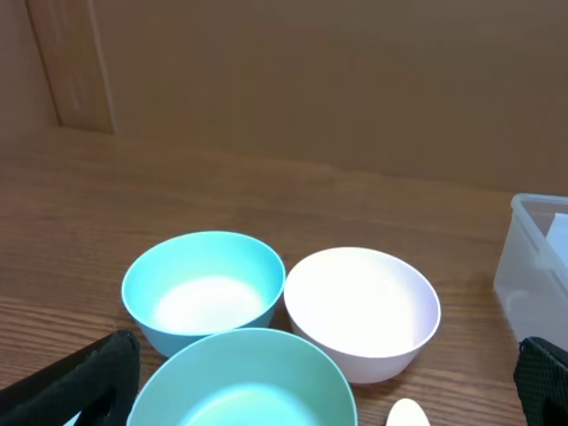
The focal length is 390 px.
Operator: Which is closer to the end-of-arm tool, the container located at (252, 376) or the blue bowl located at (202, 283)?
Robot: The container.
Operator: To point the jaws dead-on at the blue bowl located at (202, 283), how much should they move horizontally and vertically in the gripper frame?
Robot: Left 116 mm, down 137 mm.
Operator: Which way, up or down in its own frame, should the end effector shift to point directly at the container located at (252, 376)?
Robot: Down.
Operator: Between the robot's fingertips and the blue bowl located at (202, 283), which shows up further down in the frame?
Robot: The robot's fingertips.
